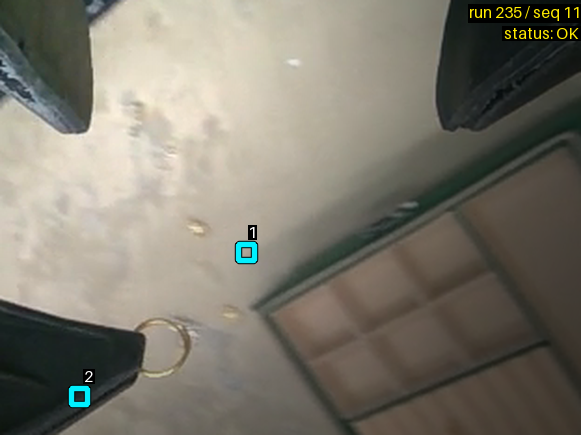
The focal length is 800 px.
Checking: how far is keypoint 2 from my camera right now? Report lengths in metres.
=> 0.250 m
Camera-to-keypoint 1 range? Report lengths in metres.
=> 0.566 m
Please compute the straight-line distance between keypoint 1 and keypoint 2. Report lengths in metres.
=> 0.320 m
